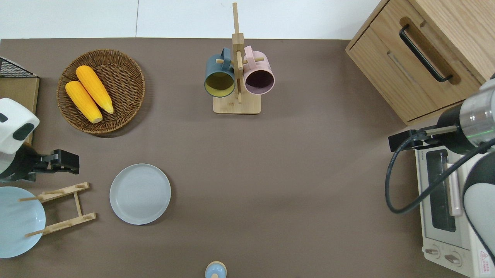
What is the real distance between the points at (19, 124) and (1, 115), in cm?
2.9
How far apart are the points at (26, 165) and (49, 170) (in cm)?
6.0
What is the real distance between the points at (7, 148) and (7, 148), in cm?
0.1
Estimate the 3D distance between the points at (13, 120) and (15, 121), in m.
0.004
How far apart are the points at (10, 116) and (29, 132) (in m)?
0.032
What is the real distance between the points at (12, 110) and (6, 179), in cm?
12.1
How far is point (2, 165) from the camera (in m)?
0.402
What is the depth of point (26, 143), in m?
0.467
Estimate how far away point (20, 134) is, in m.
0.411
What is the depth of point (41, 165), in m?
0.487
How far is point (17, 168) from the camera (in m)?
0.438
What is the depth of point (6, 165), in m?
0.408
